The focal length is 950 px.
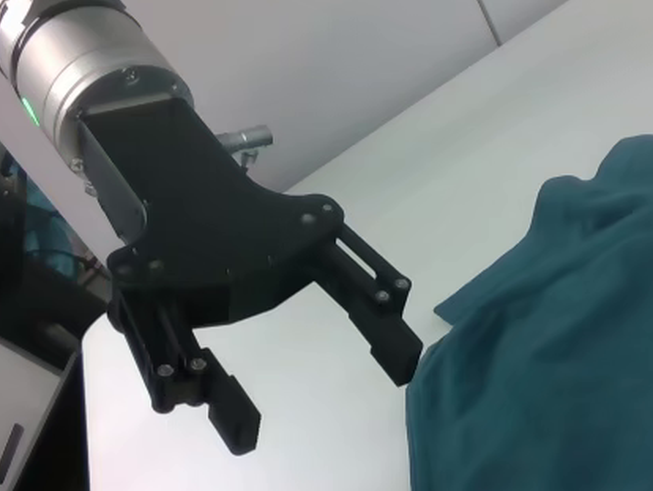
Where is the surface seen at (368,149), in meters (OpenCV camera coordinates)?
(0.037, -0.084, 0.842)

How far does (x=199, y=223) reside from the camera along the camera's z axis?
32.9cm

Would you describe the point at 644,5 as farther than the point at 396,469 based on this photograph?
Yes

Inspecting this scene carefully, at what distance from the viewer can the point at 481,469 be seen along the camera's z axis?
16.93 inches

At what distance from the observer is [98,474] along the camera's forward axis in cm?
63.2

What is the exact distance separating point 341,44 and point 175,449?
404 millimetres

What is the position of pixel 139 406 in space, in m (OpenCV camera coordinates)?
(-0.131, 0.114, 0.679)

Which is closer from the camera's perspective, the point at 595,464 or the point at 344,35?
the point at 595,464

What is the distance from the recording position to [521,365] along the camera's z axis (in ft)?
1.539

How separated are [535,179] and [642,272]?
0.182m

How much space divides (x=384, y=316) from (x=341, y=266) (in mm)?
24

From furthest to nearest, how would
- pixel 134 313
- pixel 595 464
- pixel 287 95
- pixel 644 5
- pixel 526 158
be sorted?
pixel 287 95, pixel 644 5, pixel 526 158, pixel 595 464, pixel 134 313

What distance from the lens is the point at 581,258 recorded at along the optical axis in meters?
0.486

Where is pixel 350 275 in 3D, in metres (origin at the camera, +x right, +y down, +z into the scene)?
(0.009, 0.011, 0.341)

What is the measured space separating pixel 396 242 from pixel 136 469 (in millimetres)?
231

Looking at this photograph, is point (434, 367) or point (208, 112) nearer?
point (434, 367)

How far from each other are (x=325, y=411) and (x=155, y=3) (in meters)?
0.411

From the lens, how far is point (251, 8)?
32.28 inches

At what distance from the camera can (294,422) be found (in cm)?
55.7

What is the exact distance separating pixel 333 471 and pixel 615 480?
16.6 cm

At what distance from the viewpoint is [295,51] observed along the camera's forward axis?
0.843 metres

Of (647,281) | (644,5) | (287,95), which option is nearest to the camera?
(647,281)

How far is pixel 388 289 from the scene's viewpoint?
0.342m
